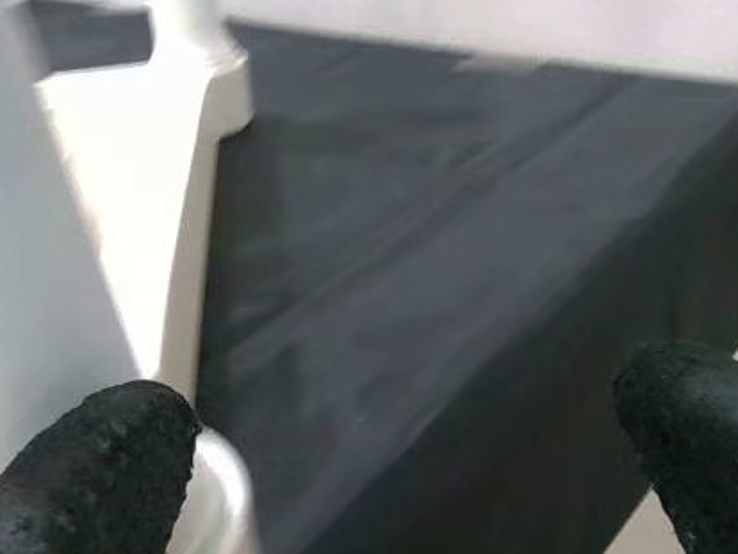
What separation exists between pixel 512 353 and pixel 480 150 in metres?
0.173

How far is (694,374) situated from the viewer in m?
0.089

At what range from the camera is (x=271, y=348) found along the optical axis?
255 millimetres

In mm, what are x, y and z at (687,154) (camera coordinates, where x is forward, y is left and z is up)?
(372, -161, 62)

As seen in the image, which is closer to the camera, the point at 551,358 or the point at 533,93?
the point at 551,358

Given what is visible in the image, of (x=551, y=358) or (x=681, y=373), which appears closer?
(x=681, y=373)

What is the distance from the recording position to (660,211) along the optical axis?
331 mm

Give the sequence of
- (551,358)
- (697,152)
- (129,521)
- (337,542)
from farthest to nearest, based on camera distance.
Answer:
(697,152)
(551,358)
(337,542)
(129,521)

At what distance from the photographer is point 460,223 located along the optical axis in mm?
324

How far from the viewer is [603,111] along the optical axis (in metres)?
0.441

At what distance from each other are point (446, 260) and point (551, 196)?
0.076 m

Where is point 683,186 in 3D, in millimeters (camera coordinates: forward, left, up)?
(352, -151, 43)

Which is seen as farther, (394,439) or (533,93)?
(533,93)

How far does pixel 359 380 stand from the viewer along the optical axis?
0.234 m

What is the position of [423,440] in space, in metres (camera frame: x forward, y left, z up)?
(0.214, -0.016, -0.049)

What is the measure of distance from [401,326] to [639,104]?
0.270 metres

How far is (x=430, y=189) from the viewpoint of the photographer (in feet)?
1.169

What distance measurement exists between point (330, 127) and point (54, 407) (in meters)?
0.367

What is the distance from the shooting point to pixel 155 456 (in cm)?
8.5

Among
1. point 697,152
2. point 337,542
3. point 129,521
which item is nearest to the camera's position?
point 129,521

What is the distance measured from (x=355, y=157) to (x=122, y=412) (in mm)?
325

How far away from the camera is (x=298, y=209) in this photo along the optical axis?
347mm
